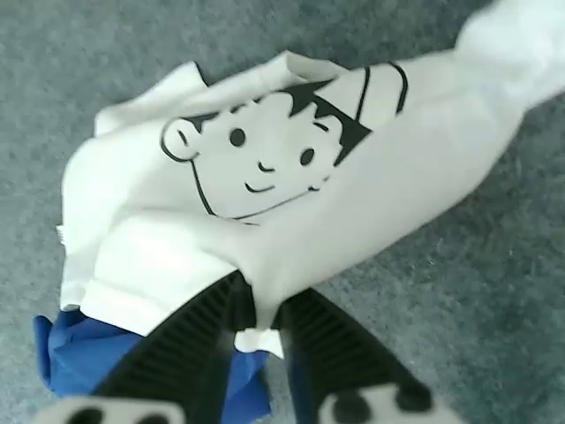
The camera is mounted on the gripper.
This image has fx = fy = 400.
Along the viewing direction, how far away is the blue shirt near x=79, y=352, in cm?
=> Maybe 21.1 cm.
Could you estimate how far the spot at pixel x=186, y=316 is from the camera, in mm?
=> 104 mm, roughly.
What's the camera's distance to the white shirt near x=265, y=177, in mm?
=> I'd estimate 229 mm.
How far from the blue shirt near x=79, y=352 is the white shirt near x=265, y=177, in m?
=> That's roughly 0.136 m.
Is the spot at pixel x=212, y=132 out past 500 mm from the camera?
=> no
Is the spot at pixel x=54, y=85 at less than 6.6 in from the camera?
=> no
